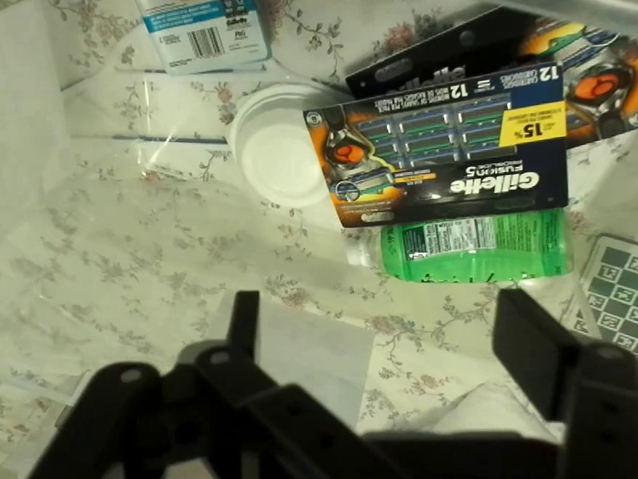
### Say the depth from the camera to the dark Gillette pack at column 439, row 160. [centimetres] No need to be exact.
about 45 cm

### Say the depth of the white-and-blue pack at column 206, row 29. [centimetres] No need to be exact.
about 43 cm

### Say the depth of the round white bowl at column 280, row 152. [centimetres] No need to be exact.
about 50 cm

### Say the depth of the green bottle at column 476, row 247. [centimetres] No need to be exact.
about 49 cm

